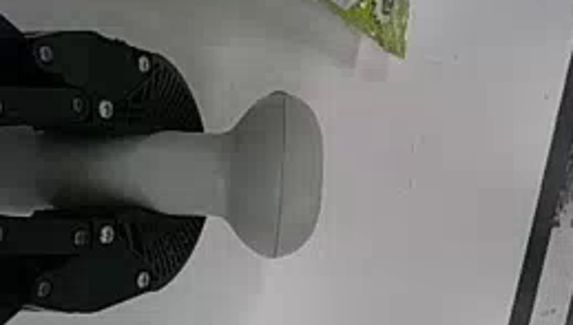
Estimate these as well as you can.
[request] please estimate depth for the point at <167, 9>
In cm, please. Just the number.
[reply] 25.8
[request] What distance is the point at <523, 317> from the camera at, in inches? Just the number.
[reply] 79.6
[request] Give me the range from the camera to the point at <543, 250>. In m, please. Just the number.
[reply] 2.058
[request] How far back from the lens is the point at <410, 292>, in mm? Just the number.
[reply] 393
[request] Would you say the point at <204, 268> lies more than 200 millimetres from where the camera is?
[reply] yes
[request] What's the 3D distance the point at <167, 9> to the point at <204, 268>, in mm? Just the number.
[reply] 144
